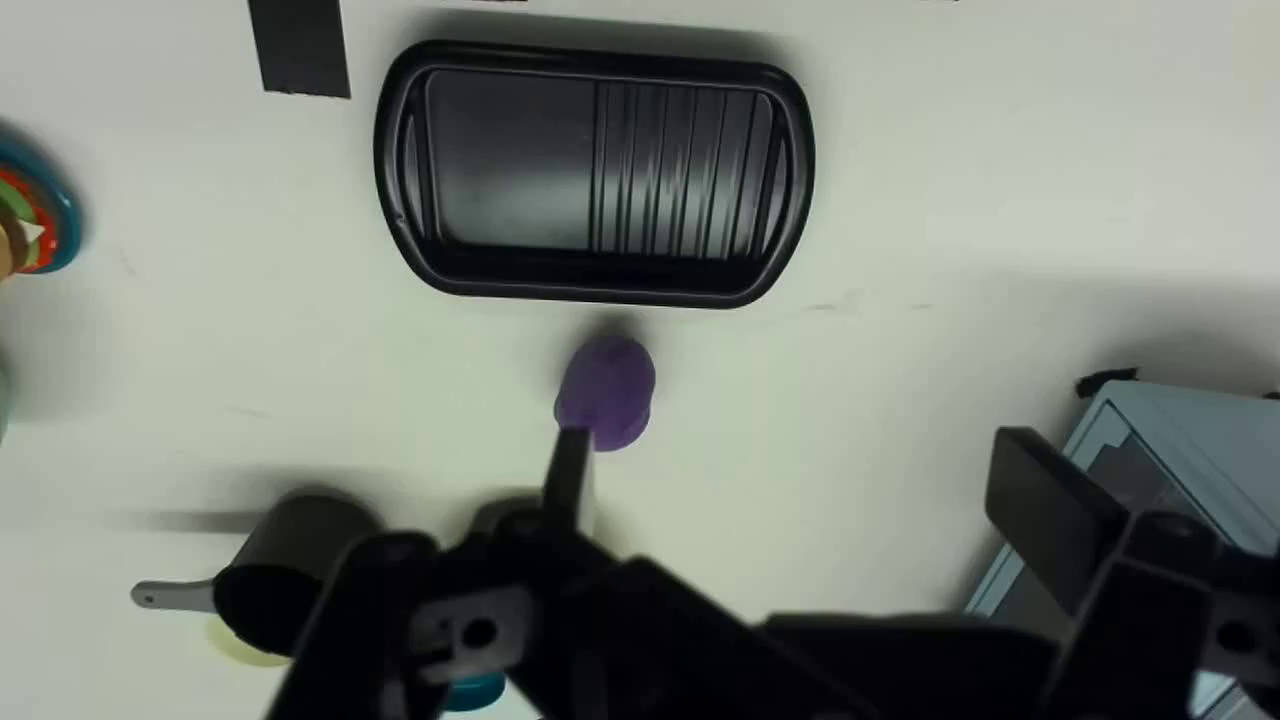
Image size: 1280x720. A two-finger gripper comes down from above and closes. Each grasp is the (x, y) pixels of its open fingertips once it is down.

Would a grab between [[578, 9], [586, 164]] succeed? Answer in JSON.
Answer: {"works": true}

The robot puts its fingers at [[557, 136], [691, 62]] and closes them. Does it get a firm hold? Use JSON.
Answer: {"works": false, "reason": "too_narrow"}

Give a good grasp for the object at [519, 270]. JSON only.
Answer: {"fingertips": [[637, 176], [655, 38]]}

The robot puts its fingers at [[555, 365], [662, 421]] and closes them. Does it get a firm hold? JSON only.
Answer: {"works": true}

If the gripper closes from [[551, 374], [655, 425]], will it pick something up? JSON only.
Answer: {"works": true}

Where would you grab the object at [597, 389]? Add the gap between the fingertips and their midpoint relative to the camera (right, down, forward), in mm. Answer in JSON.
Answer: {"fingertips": [[543, 389], [665, 392]], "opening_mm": 83, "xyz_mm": [-27, 19, 501]}

